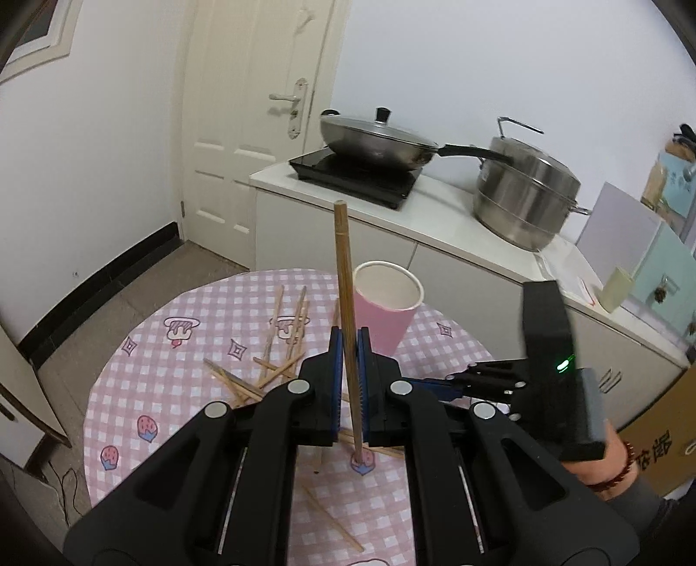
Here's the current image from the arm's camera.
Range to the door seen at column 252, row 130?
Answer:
Estimated at 1.018 m.
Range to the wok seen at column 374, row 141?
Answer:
Estimated at 0.538 m.
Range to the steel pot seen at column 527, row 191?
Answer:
Estimated at 0.495 m.
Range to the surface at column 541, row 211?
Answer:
Estimated at 0.497 m.
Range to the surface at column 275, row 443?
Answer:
Estimated at 0.055 m.
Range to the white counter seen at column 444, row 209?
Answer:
Estimated at 0.647 m.
